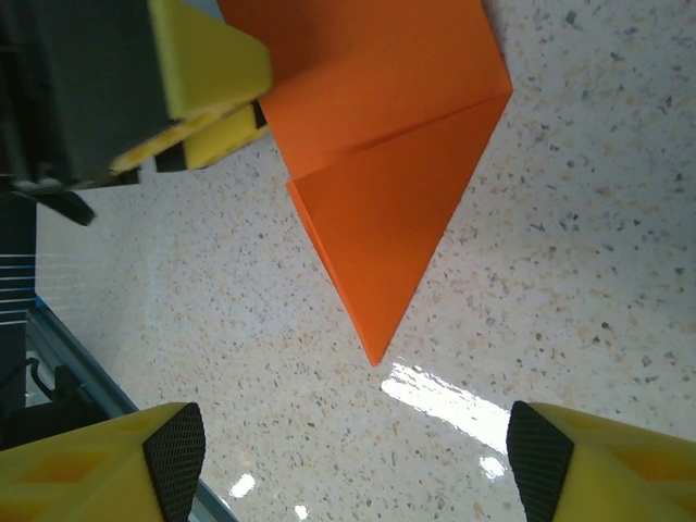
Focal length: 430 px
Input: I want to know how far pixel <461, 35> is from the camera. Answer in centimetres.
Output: 15.4 centimetres
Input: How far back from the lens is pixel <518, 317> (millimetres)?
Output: 152 millimetres
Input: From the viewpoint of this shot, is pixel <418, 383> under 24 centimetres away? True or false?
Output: true
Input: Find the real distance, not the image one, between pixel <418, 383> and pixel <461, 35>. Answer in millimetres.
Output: 138 millimetres
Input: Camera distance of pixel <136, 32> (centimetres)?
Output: 11.8 centimetres
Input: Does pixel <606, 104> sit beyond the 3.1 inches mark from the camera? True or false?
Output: true
